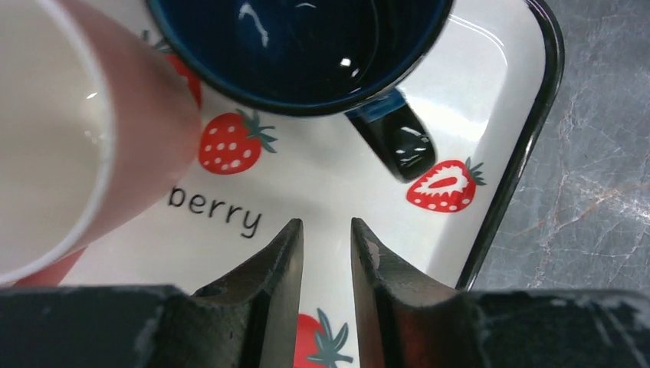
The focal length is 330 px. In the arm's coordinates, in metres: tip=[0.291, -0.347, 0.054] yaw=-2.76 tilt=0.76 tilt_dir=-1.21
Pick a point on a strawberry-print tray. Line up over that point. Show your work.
Strawberry-print tray: pixel (303, 172)
Going straight down, the gripper lands at: (325, 209)
Offset right in the image ≈ -0.012 m
Offset up in the image ≈ 0.021 m
Image right, in the arm's axes = (cos(yaw), sin(yaw)) = (cos(-2.76), sin(-2.76)) = (-0.928, -0.372)
Image up, in the arm's axes = (-sin(yaw), cos(yaw)) = (0.372, -0.928)
Move = offset right * image right + offset up * image up = -0.012 * (-0.928, -0.372) + 0.021 * (0.372, -0.928) = (0.019, -0.015) m
Goal = tip + move = (0.291, -0.347) + (0.019, -0.015) = (0.310, -0.362) m
Distance to move = sqrt(0.019^2 + (-0.015)^2) = 0.024 m
Lined up already (within 0.02 m)? 0.024 >= 0.02, so no
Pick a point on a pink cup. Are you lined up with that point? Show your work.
Pink cup: pixel (118, 130)
Going straight down, the gripper lands at: (325, 209)
Offset right in the image ≈ -0.051 m
Offset up in the image ≈ 0.040 m
Image right, in the arm's axes = (cos(yaw), sin(yaw)) = (cos(-2.76), sin(-2.76)) = (-0.928, -0.372)
Image up, in the arm's axes = (-sin(yaw), cos(yaw)) = (0.372, -0.928)
Move = offset right * image right + offset up * image up = -0.051 * (-0.928, -0.372) + 0.040 * (0.372, -0.928) = (0.062, -0.018) m
Goal = tip + move = (0.291, -0.347) + (0.062, -0.018) = (0.353, -0.365) m
Distance to move = sqrt(0.062^2 + (-0.018)^2) = 0.065 m
Lined up (within 0.02 m)? 0.065 >= 0.02, so no
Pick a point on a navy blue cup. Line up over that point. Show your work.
Navy blue cup: pixel (305, 57)
Going straight down, the gripper lands at: (325, 209)
Offset right in the image ≈ -0.009 m
Offset up in the image ≈ 0.079 m
Image right, in the arm's axes = (cos(yaw), sin(yaw)) = (cos(-2.76), sin(-2.76)) = (-0.928, -0.372)
Image up, in the arm's axes = (-sin(yaw), cos(yaw)) = (0.372, -0.928)
Move = offset right * image right + offset up * image up = -0.009 * (-0.928, -0.372) + 0.079 * (0.372, -0.928) = (0.038, -0.070) m
Goal = tip + move = (0.291, -0.347) + (0.038, -0.070) = (0.329, -0.417) m
Distance to move = sqrt(0.038^2 + (-0.070)^2) = 0.080 m
Lined up already (within 0.02 m)? 0.080 >= 0.02, so no
